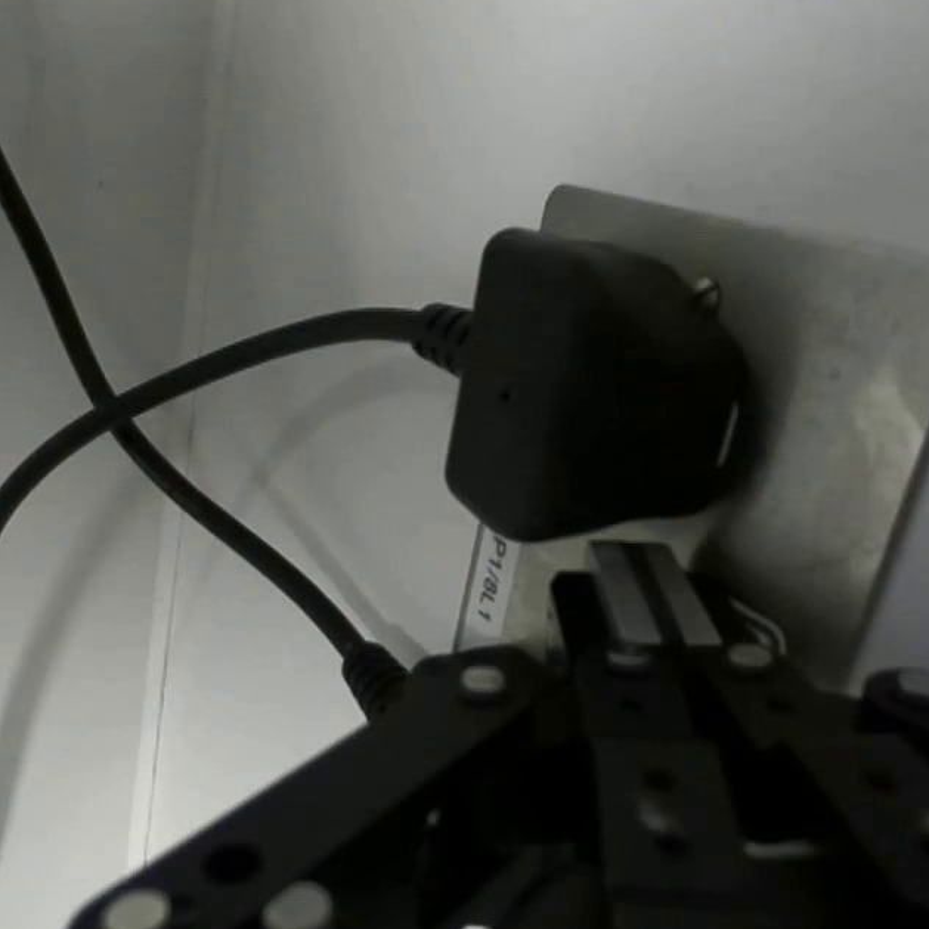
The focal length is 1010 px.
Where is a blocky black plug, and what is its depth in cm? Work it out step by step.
Pixel: (601, 365)
Edges: (572, 534), (622, 250)
Span in the image = sqrt((622 - 572)^2 + (534 - 250)^2) = 288 px
True span ≈ 4.5 cm
Depth = focal length * true span / span in the image = 1010 * 4.5 / 288 = 15.8 cm
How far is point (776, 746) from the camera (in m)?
0.108
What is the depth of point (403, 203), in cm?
23.1
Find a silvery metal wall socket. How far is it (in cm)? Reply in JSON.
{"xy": [851, 313], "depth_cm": 14.1}
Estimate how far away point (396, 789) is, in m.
0.102
